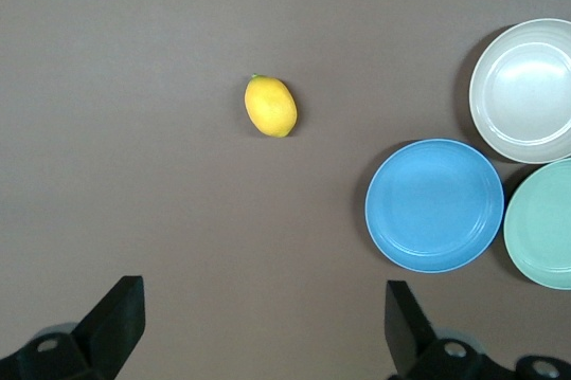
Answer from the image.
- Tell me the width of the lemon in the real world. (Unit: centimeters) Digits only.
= 6.9
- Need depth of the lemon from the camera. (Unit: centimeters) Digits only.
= 53.4
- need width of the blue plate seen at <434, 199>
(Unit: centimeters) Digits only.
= 19.7
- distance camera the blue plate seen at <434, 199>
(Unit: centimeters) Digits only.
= 60.0
